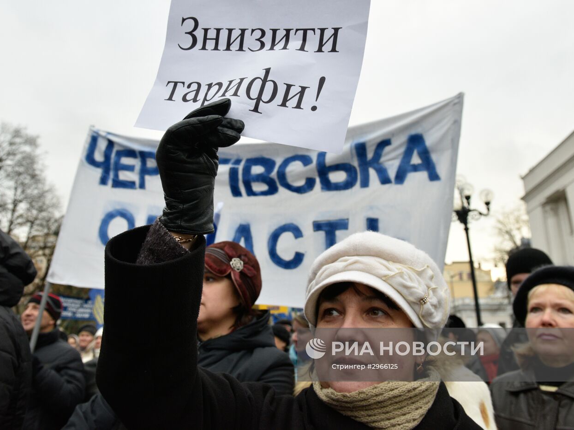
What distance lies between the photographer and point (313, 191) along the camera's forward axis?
3.76 metres

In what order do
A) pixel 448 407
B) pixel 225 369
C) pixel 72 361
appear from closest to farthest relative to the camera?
pixel 448 407 < pixel 225 369 < pixel 72 361

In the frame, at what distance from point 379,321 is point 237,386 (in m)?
0.47

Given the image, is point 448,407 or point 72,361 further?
point 72,361

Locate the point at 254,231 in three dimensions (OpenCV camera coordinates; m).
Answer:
(-0.26, 0.13, 3.81)

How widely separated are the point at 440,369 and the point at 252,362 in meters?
0.80

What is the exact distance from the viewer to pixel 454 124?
344 cm

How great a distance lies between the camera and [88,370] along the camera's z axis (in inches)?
144

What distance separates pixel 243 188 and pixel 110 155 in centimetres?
125

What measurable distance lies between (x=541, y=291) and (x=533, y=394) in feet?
1.57

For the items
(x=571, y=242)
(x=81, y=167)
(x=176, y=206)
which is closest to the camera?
(x=176, y=206)

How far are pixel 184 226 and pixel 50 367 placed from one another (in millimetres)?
2701

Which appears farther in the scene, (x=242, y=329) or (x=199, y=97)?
(x=242, y=329)

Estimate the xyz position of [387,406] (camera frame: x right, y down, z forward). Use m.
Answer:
(0.28, 0.54, 1.35)

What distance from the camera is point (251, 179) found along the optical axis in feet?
13.0

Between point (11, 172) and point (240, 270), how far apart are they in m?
24.6

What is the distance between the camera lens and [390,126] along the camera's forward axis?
367cm

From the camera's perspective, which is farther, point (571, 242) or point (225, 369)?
point (571, 242)

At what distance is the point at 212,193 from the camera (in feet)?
4.21

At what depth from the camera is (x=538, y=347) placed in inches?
86.6

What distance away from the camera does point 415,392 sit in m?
1.37

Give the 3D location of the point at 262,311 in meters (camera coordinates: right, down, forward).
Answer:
(-0.12, 0.47, 2.34)

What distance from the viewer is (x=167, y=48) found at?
1.60 m
